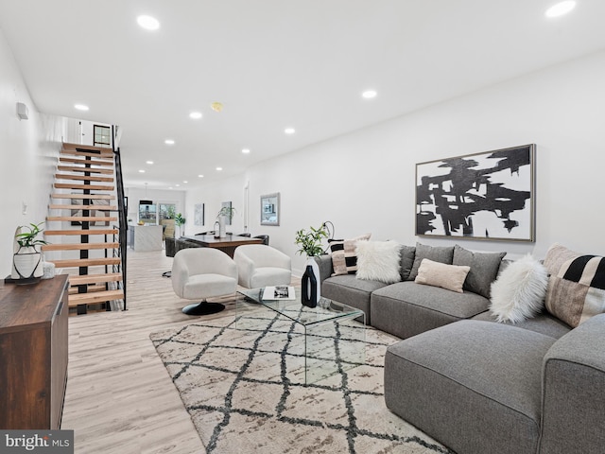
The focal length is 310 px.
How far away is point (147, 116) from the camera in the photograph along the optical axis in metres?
4.42

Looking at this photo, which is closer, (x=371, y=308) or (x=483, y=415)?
(x=483, y=415)

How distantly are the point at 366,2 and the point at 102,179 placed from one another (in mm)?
5451

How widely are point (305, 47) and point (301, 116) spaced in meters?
1.72

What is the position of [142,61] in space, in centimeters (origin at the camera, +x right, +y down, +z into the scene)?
(-147, -152, 286)

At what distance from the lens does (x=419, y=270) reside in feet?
10.6

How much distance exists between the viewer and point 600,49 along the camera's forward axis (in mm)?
2574

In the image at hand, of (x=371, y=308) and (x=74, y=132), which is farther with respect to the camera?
(x=74, y=132)

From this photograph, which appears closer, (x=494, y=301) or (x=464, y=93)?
(x=494, y=301)

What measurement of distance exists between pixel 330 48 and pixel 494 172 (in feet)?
6.75

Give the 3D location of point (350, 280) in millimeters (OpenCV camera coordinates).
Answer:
(545, 610, 3553)

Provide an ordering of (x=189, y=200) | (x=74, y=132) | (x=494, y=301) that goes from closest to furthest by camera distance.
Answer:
(x=494, y=301), (x=74, y=132), (x=189, y=200)

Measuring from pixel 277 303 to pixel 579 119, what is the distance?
3071 mm

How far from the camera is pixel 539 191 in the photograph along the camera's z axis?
9.55 feet

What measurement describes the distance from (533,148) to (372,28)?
190 cm

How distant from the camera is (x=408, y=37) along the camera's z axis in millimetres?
2438

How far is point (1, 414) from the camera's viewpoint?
3.98 feet

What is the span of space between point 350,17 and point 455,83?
1.60 m

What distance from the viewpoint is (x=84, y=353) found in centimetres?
261

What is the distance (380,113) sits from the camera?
4.14 metres

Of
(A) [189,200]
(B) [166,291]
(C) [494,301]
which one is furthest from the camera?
(A) [189,200]

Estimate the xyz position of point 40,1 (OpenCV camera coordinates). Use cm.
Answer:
(-178, -153, 211)

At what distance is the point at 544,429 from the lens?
1194 millimetres
